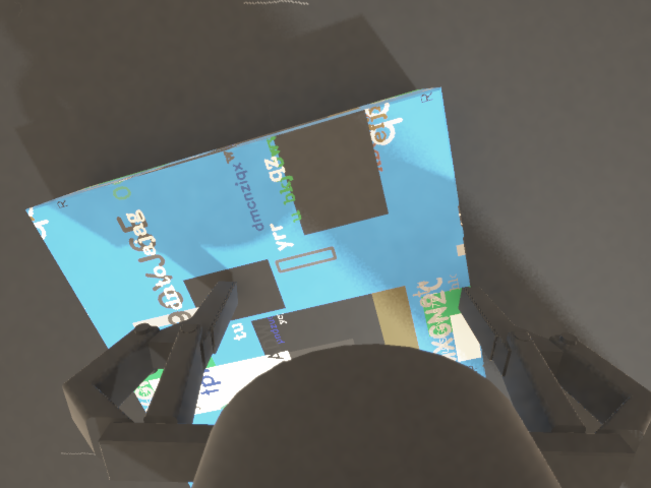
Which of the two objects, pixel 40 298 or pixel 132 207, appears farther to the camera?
pixel 40 298

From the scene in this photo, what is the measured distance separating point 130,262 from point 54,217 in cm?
3.4

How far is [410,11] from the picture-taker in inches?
6.13

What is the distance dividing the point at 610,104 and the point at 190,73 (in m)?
0.191

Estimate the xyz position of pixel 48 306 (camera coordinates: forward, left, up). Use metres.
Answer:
(0.215, 0.162, -0.037)

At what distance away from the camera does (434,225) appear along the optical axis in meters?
0.146

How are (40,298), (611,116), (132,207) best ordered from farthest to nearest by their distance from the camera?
1. (40,298)
2. (611,116)
3. (132,207)

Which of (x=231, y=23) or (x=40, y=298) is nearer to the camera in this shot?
(x=231, y=23)

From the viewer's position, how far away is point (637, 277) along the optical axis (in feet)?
0.649

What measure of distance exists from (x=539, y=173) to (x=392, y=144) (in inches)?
3.57

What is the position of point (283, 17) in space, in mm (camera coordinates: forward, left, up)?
(158, 18, 97)

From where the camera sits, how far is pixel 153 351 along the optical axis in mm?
117

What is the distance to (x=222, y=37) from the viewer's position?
0.529ft

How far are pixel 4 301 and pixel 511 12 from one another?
0.302m

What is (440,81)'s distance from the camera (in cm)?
16.5

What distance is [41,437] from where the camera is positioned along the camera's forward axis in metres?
0.255

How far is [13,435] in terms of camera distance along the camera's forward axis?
0.838ft
